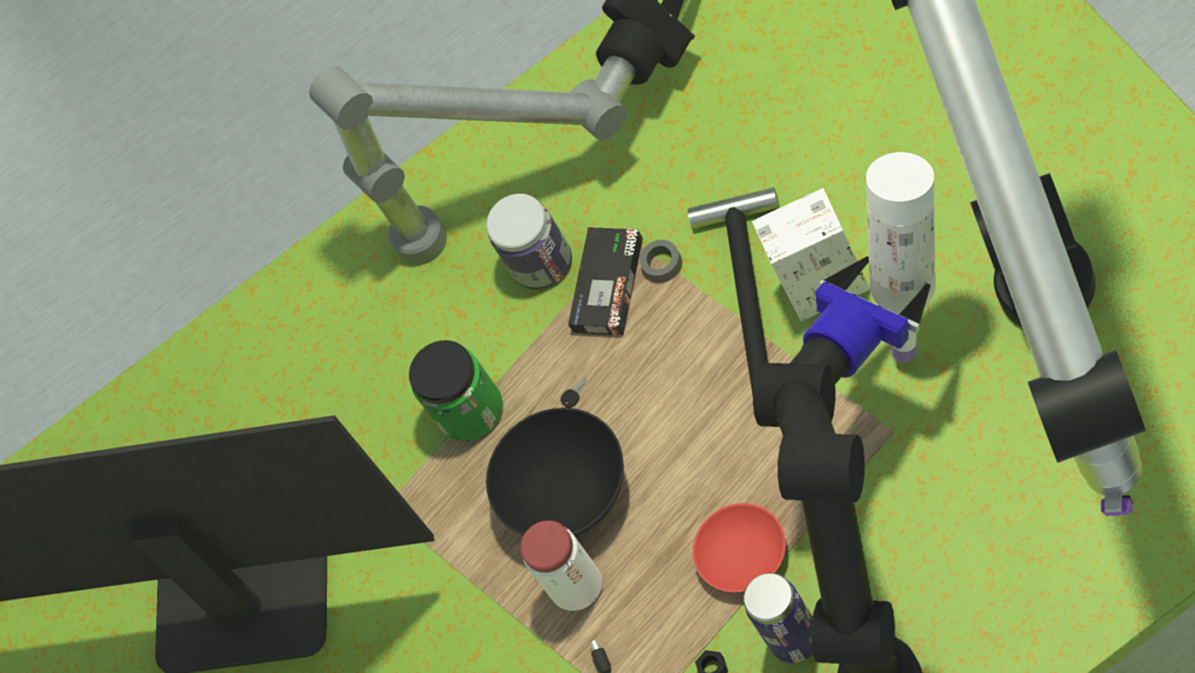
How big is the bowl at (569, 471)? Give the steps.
Real span ≈ 16.3 cm
Edges: (488, 469), (622, 473)
Apparent span = √((622 - 488)² + (473 - 469)²) = 134 px
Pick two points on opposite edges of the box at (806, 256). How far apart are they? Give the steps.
Real span ≈ 9.2 cm
Edges: (775, 272), (846, 238)
Apparent span = √((846 - 775)² + (272 - 238)²) = 79 px
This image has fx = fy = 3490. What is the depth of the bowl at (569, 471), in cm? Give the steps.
Distance from the camera = focal length · real span / apparent span = 3490 · 16.3 / 134 = 424.5 cm
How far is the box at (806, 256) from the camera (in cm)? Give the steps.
Distance from the camera = focal length · real span / apparent span = 3490 · 9.2 / 79 = 406.4 cm
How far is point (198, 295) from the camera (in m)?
5.596
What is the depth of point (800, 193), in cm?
430.8
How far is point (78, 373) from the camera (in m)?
5.595
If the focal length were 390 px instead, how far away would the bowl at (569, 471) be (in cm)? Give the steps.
Distance from the camera = focal length · real span / apparent span = 390 · 16.3 / 134 = 47.4 cm
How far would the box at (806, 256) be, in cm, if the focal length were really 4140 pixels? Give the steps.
Distance from the camera = focal length · real span / apparent span = 4140 · 9.2 / 79 = 482.1 cm
